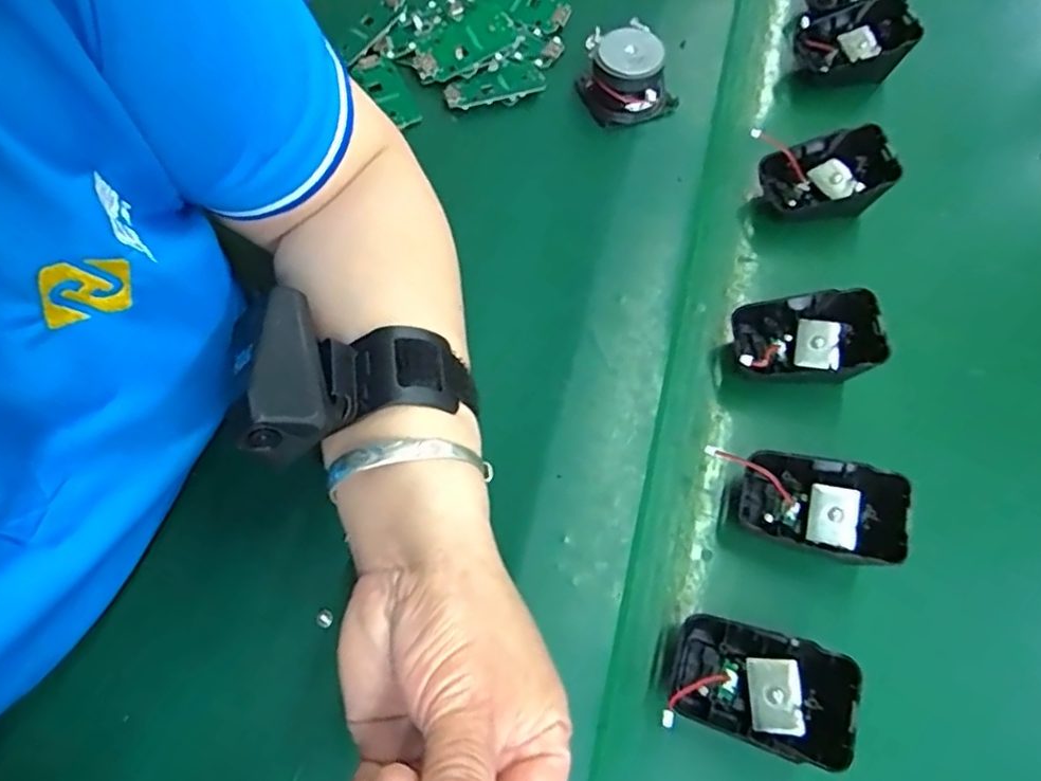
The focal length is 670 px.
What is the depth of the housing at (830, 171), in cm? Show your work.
Endpoints: (759, 181), (901, 167)
Physical size ~ 8.5 cm
Size in pixels = sqrt((901 - 759)**2 + (181 - 167)**2) = 143 px
Distance from the camera = focal length * physical size / size in pixels = 670 * 8.5 / 143 = 39.8 cm
